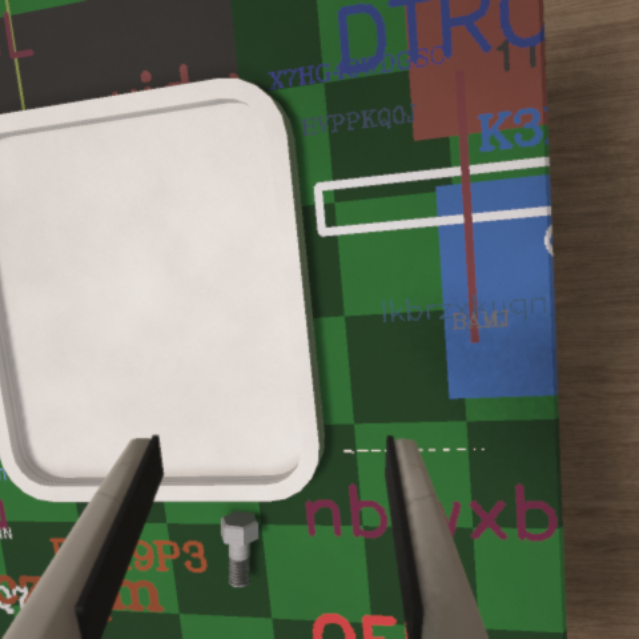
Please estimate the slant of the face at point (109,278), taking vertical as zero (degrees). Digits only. 90
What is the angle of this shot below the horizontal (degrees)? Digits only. 75
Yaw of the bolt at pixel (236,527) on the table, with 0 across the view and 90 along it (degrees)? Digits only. 89
